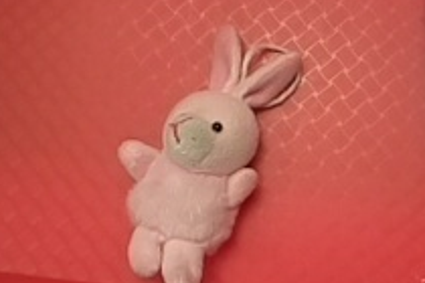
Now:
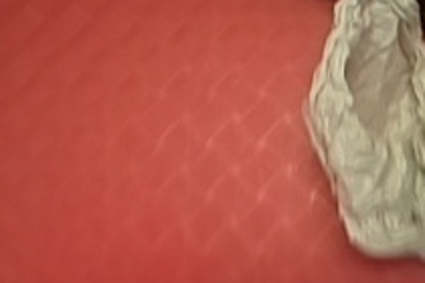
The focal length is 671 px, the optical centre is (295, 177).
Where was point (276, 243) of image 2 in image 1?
out of view
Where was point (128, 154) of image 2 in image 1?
out of view
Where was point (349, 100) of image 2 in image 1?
out of view
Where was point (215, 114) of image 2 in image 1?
out of view
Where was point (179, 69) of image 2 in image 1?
out of view
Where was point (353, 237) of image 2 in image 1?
out of view
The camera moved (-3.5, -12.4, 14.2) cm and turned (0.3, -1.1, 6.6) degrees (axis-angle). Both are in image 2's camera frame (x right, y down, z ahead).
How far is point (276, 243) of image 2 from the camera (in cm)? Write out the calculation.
Match in image 1: out of view, so can't triangulate
Depth by eye: about 14.8 cm
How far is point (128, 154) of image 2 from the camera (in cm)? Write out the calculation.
Match in image 1: out of view, so can't triangulate
Depth by eye: about 15.2 cm
